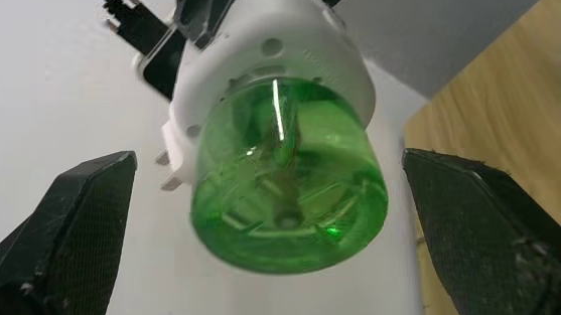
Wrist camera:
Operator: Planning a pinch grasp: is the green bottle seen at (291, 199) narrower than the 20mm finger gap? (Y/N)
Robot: N.
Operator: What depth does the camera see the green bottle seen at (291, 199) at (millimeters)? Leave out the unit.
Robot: 91
